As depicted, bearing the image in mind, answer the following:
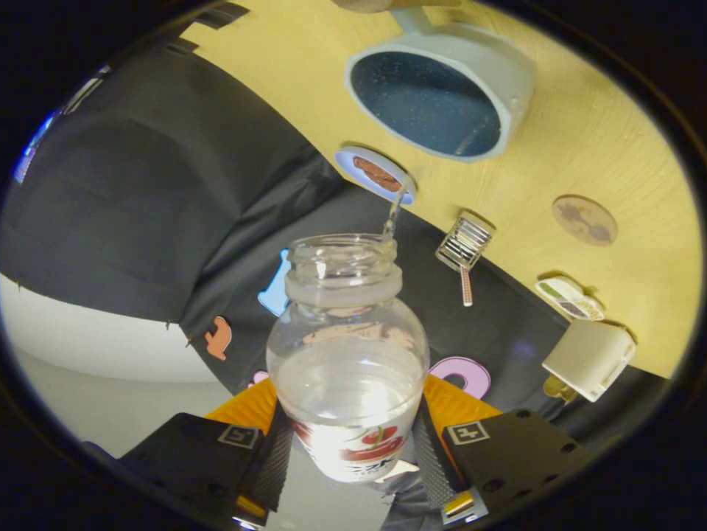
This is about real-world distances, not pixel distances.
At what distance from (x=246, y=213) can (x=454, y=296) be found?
990mm

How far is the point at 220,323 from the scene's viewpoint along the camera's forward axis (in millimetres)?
1115

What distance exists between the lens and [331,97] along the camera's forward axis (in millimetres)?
267

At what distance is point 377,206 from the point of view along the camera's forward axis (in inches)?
33.30

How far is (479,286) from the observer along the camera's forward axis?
687mm

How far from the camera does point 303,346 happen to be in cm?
8.1

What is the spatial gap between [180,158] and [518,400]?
5.404ft

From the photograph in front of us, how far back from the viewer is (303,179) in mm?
984

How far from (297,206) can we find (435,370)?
90.3 centimetres

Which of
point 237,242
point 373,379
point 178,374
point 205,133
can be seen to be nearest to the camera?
point 373,379

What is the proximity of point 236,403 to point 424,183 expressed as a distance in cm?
46.0

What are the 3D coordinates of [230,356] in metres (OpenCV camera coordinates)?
(-0.652, 0.541, 1.067)

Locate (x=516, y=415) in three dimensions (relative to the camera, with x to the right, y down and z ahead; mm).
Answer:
(63, 65, 58)

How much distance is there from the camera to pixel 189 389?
163.0 cm

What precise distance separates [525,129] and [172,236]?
50.48 inches

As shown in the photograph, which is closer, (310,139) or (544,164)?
(544,164)

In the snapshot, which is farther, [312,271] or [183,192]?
[183,192]

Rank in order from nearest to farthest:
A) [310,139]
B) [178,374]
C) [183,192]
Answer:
[310,139] → [183,192] → [178,374]

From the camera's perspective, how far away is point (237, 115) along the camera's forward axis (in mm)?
694

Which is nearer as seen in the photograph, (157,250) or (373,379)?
(373,379)

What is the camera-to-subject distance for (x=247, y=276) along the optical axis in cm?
104.9

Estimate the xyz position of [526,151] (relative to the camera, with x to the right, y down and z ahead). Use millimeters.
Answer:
(164, -128, 160)

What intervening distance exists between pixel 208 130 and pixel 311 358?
3.408ft
